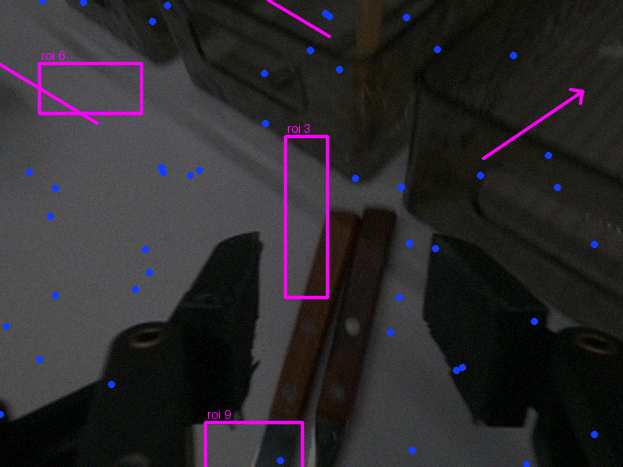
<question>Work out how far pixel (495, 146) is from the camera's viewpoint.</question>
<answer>roughly 5.5in</answer>
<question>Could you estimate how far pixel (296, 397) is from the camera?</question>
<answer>roughly 6.4in</answer>
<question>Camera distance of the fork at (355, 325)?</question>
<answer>roughly 6.8in</answer>
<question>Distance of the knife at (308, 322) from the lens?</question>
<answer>roughly 7.0in</answer>
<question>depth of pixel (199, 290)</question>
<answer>roughly 2.9in</answer>
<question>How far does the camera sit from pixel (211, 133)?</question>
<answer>roughly 10.0in</answer>
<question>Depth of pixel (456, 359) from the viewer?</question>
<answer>roughly 3.3in</answer>
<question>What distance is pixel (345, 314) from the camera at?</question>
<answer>roughly 6.9in</answer>
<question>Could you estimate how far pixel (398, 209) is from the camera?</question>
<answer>roughly 8.3in</answer>
